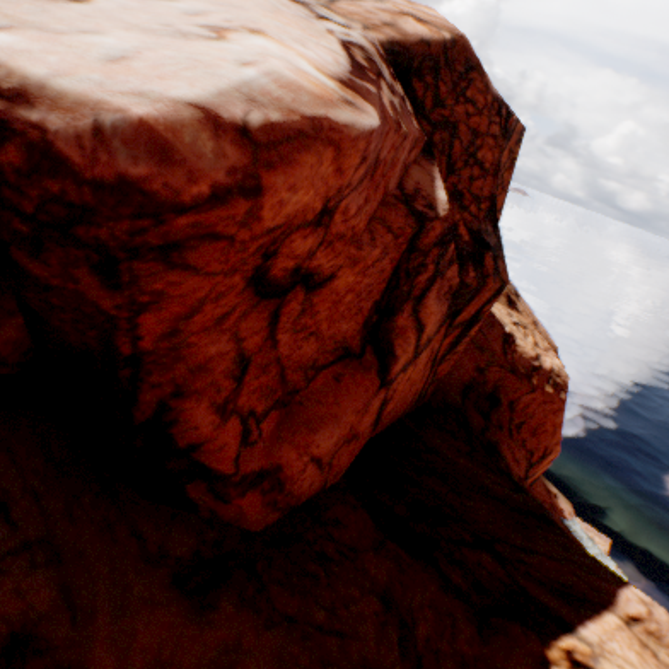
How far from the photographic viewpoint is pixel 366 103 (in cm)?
610

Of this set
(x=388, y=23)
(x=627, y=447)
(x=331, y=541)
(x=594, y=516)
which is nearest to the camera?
(x=331, y=541)

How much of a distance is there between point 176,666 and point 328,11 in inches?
406

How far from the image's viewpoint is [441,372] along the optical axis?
14.2 m

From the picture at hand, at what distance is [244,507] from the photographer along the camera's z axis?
24.1 feet

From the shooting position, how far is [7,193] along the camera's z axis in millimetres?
4506

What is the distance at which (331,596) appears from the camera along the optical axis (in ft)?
24.9

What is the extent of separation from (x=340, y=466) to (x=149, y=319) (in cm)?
486

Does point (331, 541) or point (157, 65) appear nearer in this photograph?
point (157, 65)

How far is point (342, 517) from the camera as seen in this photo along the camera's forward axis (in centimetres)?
877

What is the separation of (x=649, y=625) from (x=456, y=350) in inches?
238

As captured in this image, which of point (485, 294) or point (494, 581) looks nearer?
point (494, 581)

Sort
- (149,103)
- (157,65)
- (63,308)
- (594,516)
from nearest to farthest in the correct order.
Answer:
(149,103)
(157,65)
(63,308)
(594,516)

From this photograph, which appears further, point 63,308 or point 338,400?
point 338,400

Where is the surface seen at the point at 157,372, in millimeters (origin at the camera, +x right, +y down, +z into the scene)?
(-1995, 402, 6023)

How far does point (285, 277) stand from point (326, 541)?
4064 mm

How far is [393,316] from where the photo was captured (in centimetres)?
920

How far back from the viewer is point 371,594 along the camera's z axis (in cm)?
799

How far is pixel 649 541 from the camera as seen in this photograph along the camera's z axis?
44.2 m

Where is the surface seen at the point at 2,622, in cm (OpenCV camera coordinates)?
(-292, 248, 483)

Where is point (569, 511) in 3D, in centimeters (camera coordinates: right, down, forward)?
(1640, 1217, 4297)

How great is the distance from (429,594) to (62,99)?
7.87m

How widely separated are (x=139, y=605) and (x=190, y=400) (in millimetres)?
2166
